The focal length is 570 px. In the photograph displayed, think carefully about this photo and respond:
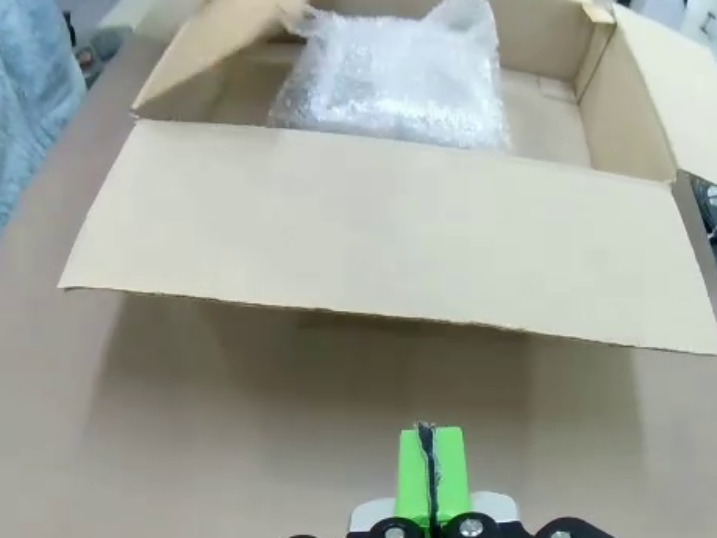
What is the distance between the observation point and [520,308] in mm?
254

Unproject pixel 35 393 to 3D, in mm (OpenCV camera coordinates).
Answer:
(-213, 78, 324)

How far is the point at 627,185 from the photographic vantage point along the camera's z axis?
1.043ft

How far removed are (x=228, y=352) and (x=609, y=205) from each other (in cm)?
25.0

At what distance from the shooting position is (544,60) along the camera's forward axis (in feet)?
1.74

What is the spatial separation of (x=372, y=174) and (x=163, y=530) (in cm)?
23.1

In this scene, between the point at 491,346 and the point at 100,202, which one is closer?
the point at 100,202

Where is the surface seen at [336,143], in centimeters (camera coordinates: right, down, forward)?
(-1.3, -7.2, 32.0)

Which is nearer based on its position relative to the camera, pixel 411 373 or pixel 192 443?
pixel 192 443

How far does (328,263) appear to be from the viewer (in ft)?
0.87

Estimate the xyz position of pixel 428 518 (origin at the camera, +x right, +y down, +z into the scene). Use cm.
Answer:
(1.5, 5.3, 11.1)

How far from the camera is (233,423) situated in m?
0.33

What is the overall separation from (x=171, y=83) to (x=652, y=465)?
0.40 metres

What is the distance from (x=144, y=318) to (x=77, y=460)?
0.11 m

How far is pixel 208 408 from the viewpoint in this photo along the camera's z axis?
32.9 cm

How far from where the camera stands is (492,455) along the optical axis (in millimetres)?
320

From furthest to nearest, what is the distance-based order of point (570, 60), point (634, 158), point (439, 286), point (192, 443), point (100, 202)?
point (570, 60)
point (634, 158)
point (192, 443)
point (100, 202)
point (439, 286)

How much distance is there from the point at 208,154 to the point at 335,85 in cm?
14.1

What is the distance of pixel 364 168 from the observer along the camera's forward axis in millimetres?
309

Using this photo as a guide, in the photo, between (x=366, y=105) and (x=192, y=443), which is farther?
(x=366, y=105)

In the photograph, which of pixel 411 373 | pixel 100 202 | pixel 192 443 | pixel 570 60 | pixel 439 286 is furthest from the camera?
pixel 570 60

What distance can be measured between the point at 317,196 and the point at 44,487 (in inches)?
9.40

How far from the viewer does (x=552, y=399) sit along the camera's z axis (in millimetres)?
344
